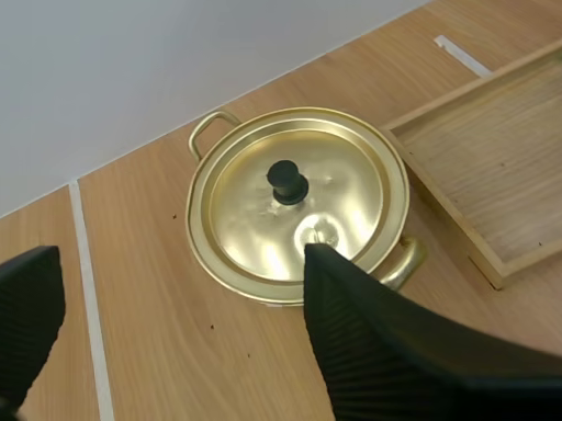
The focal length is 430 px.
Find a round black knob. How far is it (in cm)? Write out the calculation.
Pixel: (290, 185)
Edges: (274, 164), (299, 201)
Size in pixels = √((299 − 274)² + (201 − 164)²) = 45 px
Actual size ≈ 3.3 cm
Depth = focal length × actual size ÷ size in pixels = 430 × 3.3 ÷ 45 = 31.5 cm
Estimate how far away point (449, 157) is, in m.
0.370
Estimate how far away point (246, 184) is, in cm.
34.3
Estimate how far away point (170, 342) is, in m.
0.361
